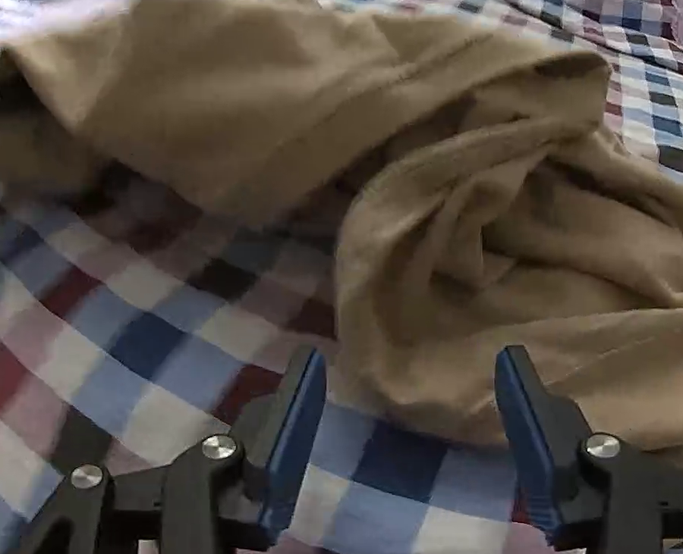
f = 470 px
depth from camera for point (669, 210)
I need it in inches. Point (669, 210) sits 5.9 in from the camera.
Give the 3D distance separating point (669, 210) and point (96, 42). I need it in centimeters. As the crow flies, point (669, 210) to point (96, 42) is 25.8 cm.
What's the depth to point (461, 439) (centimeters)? Point (461, 439) appears at a camera distance of 13.6 cm.
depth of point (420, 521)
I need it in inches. The camera is separated from point (420, 521) by 4.8 in.
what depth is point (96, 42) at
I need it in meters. Point (96, 42) appears at a camera distance of 0.172 m.
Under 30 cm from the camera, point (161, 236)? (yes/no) yes
